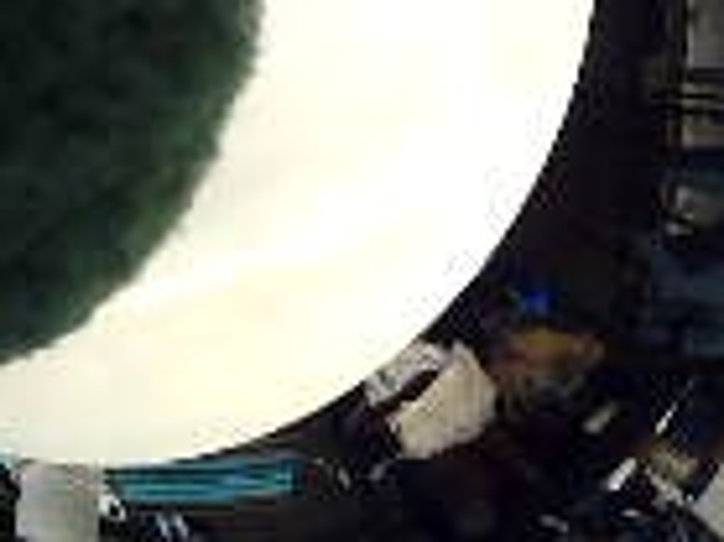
The image puts point column 424, row 257 at a depth of 34.5 cm.
Point column 356, row 33 appears at a camera distance of 22.3 cm.
Of the two, point column 523, row 96 and point column 695, row 252, the farther is point column 695, row 252.
Point column 377, row 289 is at a depth of 34.1 cm.
Point column 507, row 257 is at a depth of 148.2 cm.
Point column 487, row 200 is at a depth of 34.2 cm.
